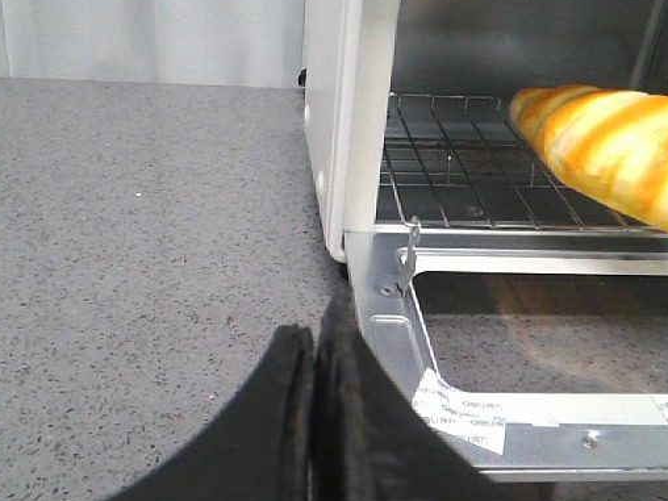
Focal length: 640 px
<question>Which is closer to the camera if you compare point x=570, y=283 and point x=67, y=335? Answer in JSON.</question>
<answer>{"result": "point x=67, y=335"}</answer>
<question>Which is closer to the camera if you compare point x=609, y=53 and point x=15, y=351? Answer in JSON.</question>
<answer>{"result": "point x=15, y=351"}</answer>
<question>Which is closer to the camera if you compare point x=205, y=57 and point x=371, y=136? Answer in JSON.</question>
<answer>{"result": "point x=371, y=136"}</answer>
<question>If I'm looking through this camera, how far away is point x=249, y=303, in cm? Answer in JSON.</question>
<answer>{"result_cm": 38}</answer>
